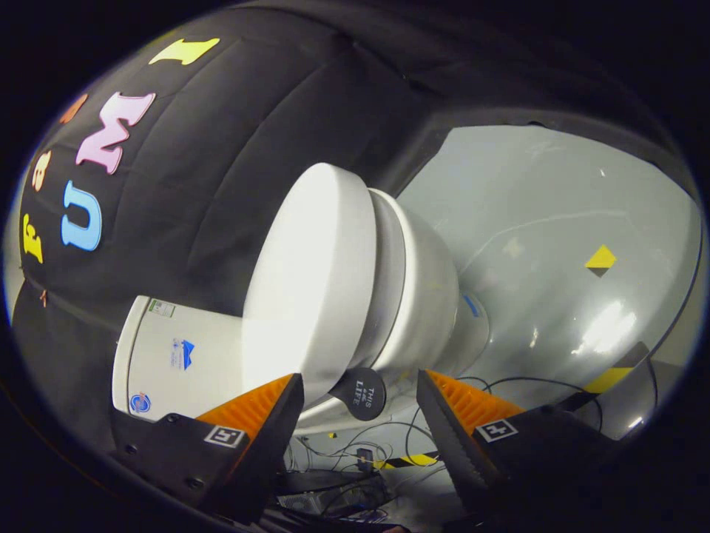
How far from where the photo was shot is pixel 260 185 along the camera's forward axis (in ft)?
2.589

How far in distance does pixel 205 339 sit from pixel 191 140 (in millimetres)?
729

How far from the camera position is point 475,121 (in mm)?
711

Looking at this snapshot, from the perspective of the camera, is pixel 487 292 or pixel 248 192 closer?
pixel 487 292

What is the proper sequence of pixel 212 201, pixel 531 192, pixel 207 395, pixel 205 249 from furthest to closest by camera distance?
pixel 205 249
pixel 212 201
pixel 531 192
pixel 207 395

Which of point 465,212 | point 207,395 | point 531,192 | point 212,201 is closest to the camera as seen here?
point 207,395

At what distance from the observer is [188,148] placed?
56.1cm

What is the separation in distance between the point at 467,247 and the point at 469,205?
0.495 feet

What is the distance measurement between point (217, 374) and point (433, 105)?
4.039 feet

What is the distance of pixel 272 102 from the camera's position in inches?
23.52

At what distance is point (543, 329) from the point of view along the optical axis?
0.361m

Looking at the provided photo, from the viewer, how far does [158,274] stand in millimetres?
756

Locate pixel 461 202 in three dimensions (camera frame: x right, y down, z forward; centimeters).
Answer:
(31.4, -22.0, 63.6)

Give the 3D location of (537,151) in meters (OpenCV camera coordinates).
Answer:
(0.523, -0.387, 0.446)

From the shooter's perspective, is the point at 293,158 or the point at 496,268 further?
the point at 293,158

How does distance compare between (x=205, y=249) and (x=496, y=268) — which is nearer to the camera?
(x=496, y=268)

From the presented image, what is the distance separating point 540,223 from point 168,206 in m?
1.160

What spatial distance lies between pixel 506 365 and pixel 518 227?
372 millimetres

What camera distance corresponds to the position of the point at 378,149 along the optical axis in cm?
89.9

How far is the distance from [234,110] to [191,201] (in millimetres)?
407

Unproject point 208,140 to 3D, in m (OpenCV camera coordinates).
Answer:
(-0.507, -0.499, 0.582)

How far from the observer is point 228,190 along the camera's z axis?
73.9cm

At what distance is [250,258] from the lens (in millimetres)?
945
